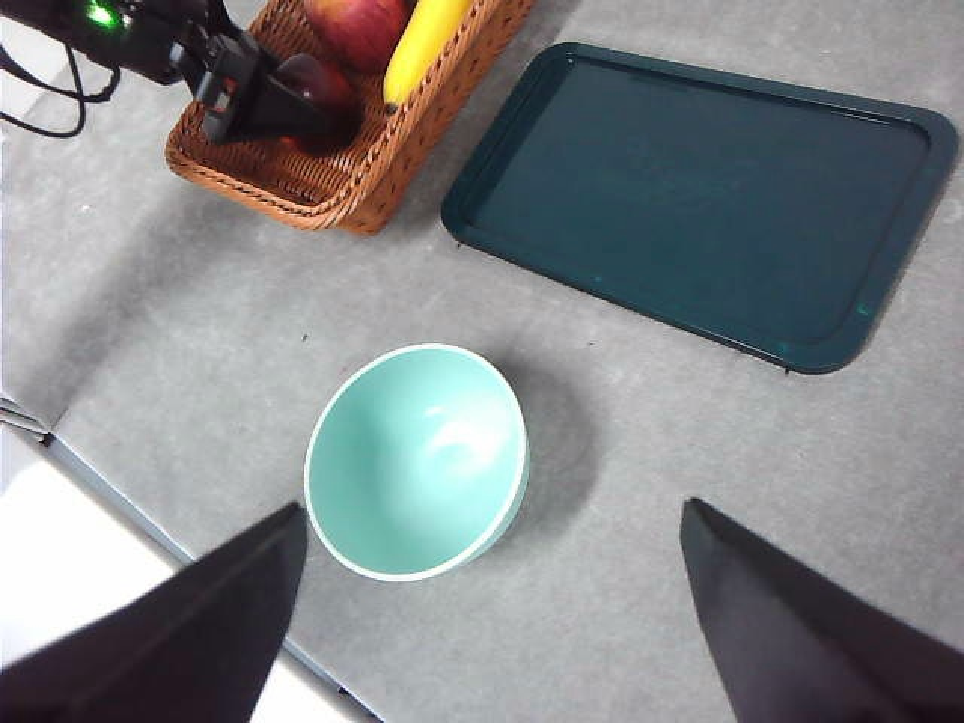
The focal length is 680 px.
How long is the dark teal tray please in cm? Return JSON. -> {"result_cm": 26.6}
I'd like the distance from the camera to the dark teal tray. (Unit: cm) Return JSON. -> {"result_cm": 38.1}
